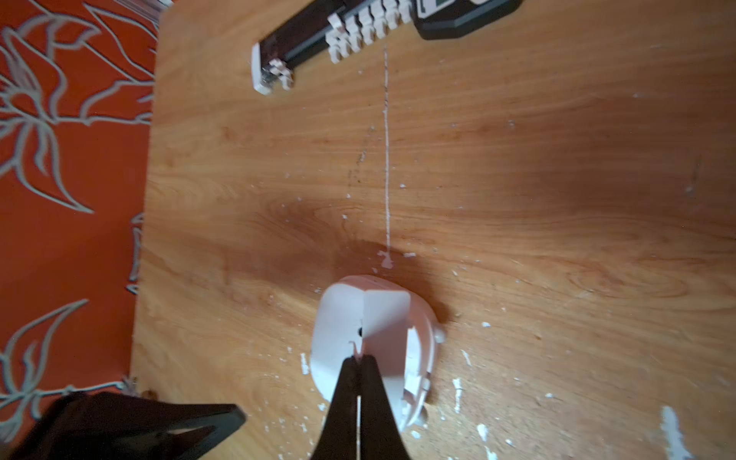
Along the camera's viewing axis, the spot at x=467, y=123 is 18.9 centimeters out.
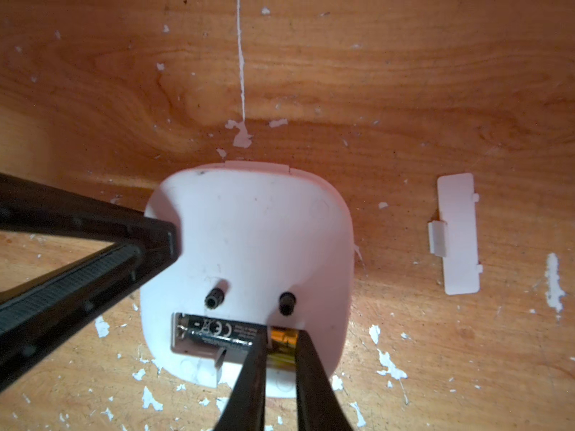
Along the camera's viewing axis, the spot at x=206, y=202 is 9.8 centimeters out.
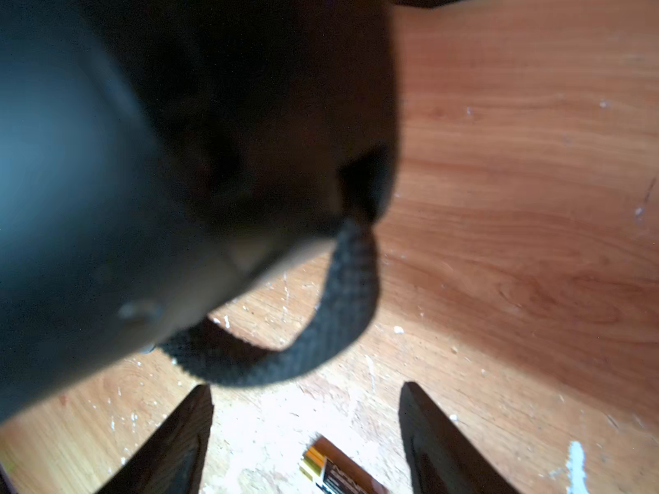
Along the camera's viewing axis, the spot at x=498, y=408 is 14.8 centimeters out.
